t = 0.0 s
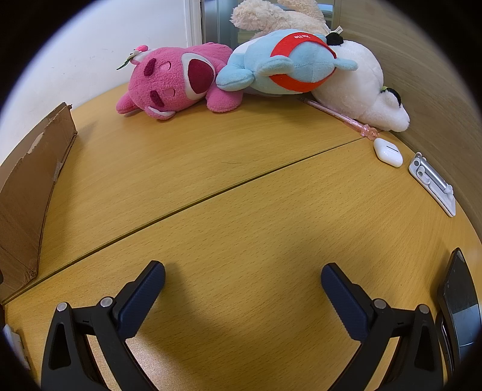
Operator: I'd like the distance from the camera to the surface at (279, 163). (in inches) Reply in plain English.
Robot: 6.9 inches from the camera.
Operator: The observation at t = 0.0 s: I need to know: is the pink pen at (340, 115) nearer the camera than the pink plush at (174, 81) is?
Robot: no
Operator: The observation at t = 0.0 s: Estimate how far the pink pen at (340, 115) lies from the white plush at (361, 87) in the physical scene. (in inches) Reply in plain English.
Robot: That's roughly 2.6 inches.
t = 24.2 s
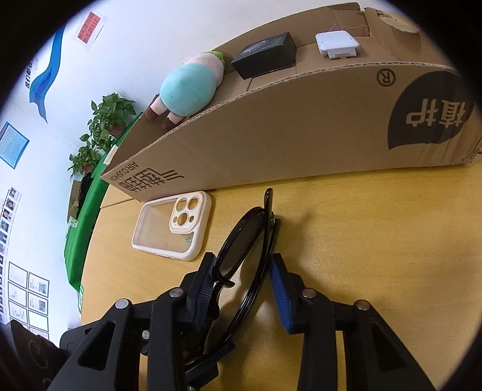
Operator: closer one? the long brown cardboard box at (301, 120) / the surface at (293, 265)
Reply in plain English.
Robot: It looks like the long brown cardboard box at (301, 120) is nearer.
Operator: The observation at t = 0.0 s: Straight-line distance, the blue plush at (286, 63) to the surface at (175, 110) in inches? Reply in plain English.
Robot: Estimated: 7.0 inches.
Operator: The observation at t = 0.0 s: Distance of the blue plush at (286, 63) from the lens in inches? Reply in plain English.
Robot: Somewhere near 6.1 inches.
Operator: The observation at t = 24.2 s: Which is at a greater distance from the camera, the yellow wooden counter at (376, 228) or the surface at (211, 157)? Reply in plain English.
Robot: It's the surface at (211, 157).
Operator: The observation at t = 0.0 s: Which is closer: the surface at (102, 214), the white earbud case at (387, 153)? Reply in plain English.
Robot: It looks like the surface at (102, 214) is nearer.
